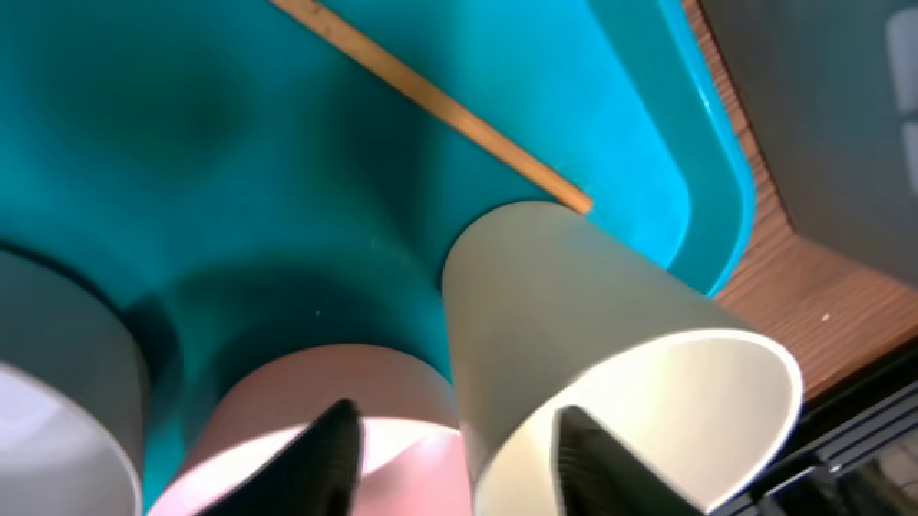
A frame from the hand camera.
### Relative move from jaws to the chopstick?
Looks like 1.2 inches to the left, 2.9 inches up and 2.4 inches forward.

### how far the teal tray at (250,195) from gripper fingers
That's about 3.5 inches.

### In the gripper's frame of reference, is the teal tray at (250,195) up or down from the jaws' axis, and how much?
The up/down move of the end effector in its own frame that lines it up with the teal tray at (250,195) is 1.2 inches up.

